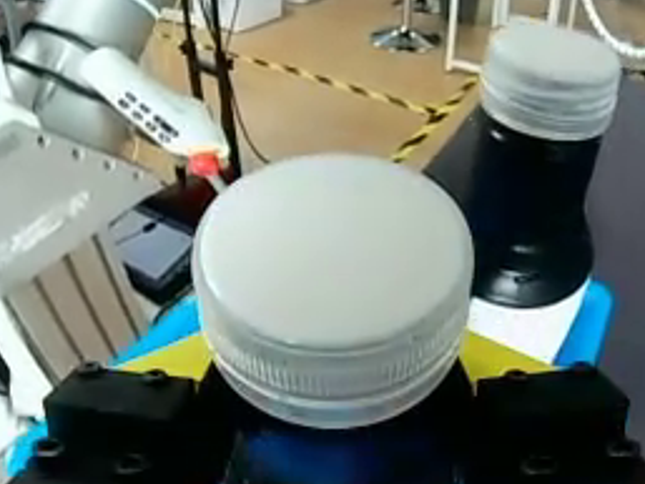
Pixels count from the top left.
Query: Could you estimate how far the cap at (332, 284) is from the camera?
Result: ~7.5 centimeters.
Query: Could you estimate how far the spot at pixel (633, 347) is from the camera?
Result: ~28.5 centimeters.
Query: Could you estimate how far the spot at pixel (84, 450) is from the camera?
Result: ~7.5 centimeters.
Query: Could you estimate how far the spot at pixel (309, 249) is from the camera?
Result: ~7.9 centimeters.
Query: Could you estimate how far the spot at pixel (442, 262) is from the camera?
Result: ~7.6 centimeters.
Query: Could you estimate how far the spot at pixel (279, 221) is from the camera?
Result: ~8.2 centimeters.
